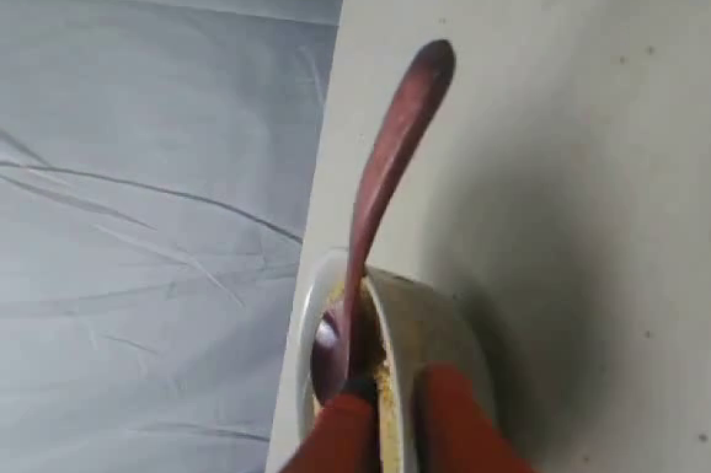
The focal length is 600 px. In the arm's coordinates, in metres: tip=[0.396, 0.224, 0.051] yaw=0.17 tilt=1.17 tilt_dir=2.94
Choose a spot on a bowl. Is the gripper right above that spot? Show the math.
Bowl: pixel (425, 331)
Where the gripper would land: (672, 395)
Error right in the picture ≈ -0.058 m
Error up in the picture ≈ 0.009 m
Picture right, in the arm's axes = (cos(yaw), sin(yaw)) = (cos(0.17), sin(0.17)) = (0.986, 0.169)
Picture up, in the arm's axes = (-sin(yaw), cos(yaw)) = (-0.169, 0.986)
Move = error right × picture right + error up × picture up = -0.058 × (0.986, 0.169) + 0.009 × (-0.169, 0.986) = (-0.059, -0.001) m
Target = tip + move = (0.396, 0.224) + (-0.059, -0.001) = (0.337, 0.223) m
Distance to move = √((-0.059)² + (-0.001)²) = 0.059 m
Lined up (within 0.02 m)? 0.059 ≥ 0.02, so no
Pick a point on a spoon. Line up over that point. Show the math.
Spoon: pixel (346, 337)
Where the gripper would land: (672, 395)
Error right in the picture ≈ -0.101 m
Error up in the picture ≈ 0.002 m
Picture right, in the arm's axes = (cos(yaw), sin(yaw)) = (cos(0.17), sin(0.17)) = (0.986, 0.169)
Picture up, in the arm's axes = (-sin(yaw), cos(yaw)) = (-0.169, 0.986)
Move = error right × picture right + error up × picture up = -0.101 × (0.986, 0.169) + 0.002 × (-0.169, 0.986) = (-0.100, -0.015) m
Target = tip + move = (0.396, 0.224) + (-0.100, -0.015) = (0.296, 0.209) m
Distance to move = √((-0.100)² + (-0.015)²) = 0.101 m
Lined up before the move (within 0.02 m)? 0.101 ≥ 0.02, so no
